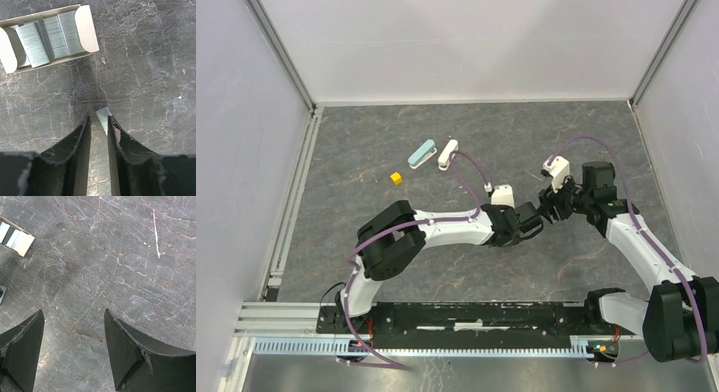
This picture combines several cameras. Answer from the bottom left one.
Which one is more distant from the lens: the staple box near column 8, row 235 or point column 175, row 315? point column 175, row 315
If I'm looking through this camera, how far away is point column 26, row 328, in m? approximately 0.097m
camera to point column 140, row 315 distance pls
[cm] approximately 25.2cm
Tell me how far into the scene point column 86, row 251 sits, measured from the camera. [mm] approximately 245mm
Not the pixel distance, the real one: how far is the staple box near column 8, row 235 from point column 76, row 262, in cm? approximately 9.8cm
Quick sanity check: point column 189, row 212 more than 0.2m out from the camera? yes
